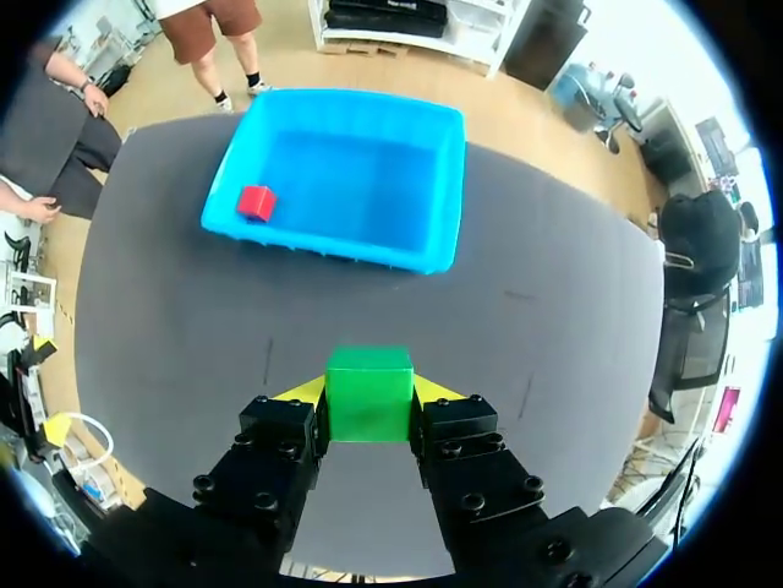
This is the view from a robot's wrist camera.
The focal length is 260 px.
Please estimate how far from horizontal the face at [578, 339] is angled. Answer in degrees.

0°

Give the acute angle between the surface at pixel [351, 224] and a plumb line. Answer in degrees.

89°

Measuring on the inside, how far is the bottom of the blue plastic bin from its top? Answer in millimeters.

72mm

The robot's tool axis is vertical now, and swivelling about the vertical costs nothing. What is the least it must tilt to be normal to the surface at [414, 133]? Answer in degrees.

86°

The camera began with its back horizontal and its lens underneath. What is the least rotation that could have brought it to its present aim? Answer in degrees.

5°

